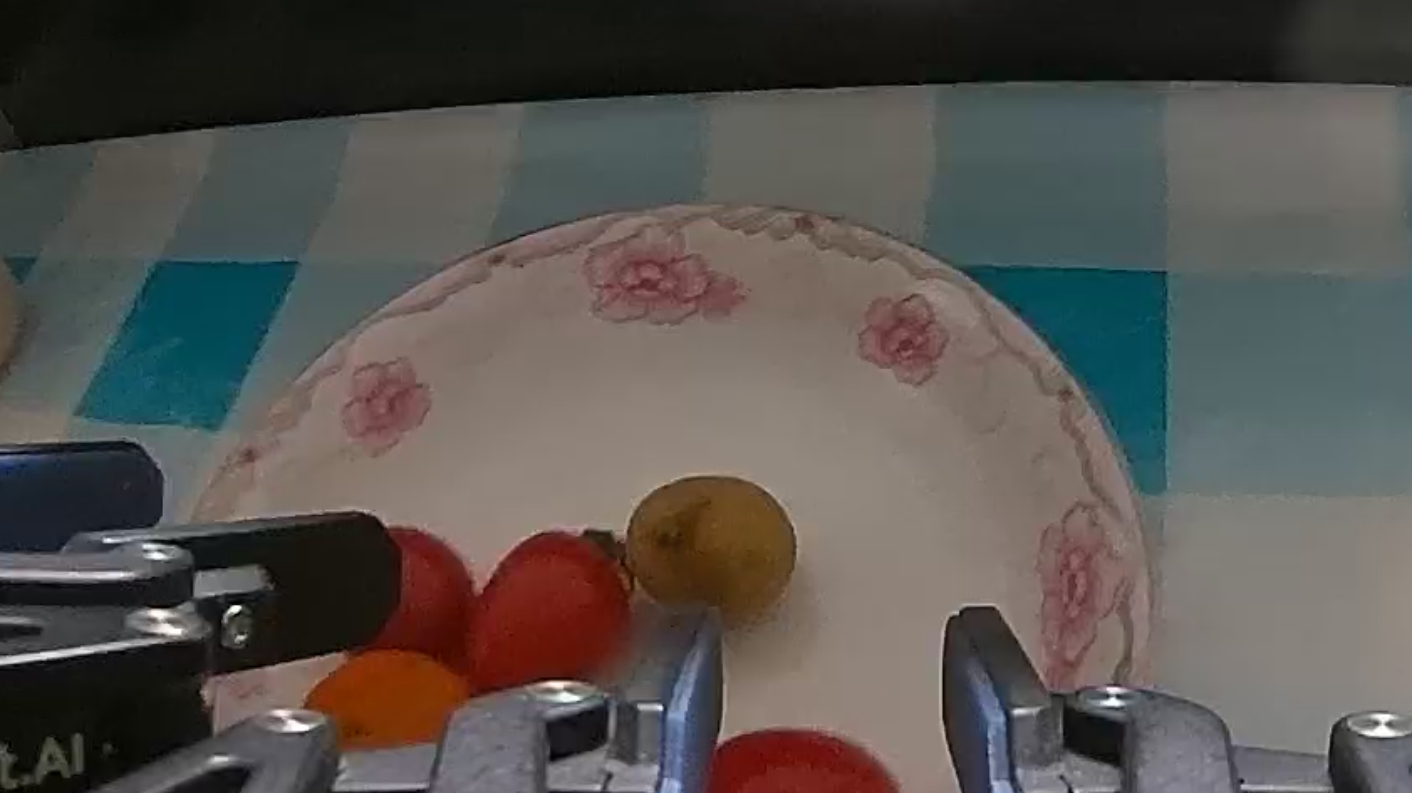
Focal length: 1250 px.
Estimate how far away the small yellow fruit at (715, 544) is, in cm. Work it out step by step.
Physical size ≈ 2.9 cm
Edge pixels: (631, 519), (791, 568)
Size in pixels = √((791 − 631)² + (568 − 519)²) = 167 px
Depth = focal length × physical size ÷ size in pixels = 1250 × 2.9 ÷ 167 = 21.7 cm
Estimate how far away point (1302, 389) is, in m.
0.243
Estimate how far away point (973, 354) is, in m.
0.230
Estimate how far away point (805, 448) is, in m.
0.243
